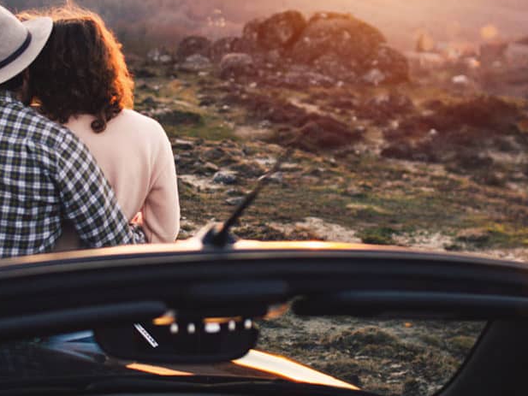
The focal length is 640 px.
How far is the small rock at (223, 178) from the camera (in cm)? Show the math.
Edges: (212, 177), (238, 177)
Actual span ≈ 37.5 cm
Span in pixels = 238 - 212 = 26 px
Depth = focal length · actual span / span in pixels = 640 · 37.5 / 26 = 923.1 cm
